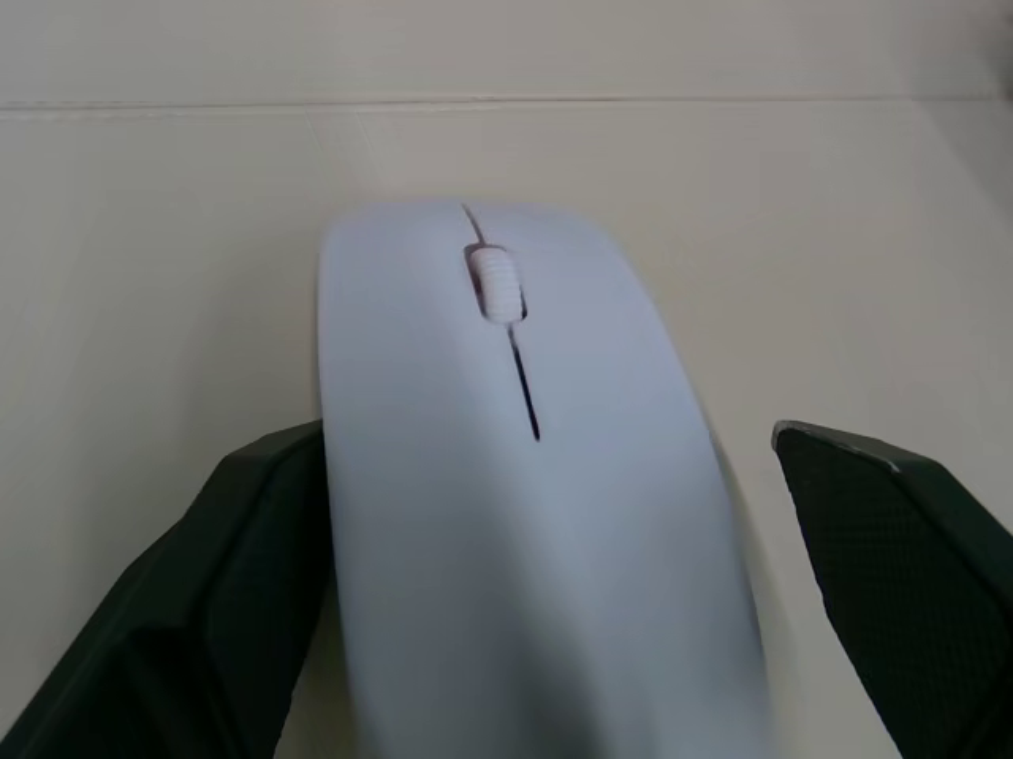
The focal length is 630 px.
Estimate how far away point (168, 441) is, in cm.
9.4
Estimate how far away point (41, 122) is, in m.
0.12
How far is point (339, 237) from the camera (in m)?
0.10
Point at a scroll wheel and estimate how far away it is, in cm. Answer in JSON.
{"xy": [494, 269], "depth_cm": 9.6}
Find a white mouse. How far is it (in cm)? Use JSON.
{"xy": [546, 601], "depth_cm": 6.9}
